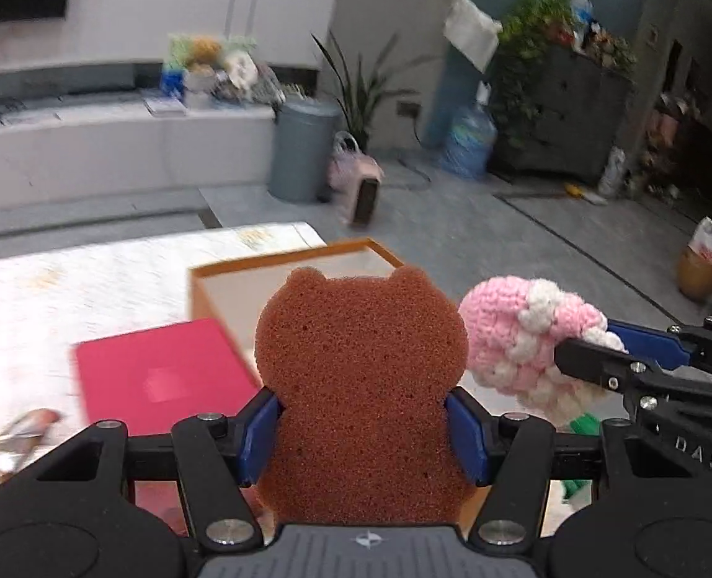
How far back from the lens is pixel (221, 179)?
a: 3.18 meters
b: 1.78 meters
b: 1.78 meters
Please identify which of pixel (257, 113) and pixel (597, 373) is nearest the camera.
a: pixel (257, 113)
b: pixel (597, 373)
b: pixel (597, 373)
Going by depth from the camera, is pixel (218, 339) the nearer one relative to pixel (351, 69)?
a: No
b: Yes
b: Yes
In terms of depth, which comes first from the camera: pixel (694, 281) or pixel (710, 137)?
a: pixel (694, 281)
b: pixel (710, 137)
a: pixel (694, 281)
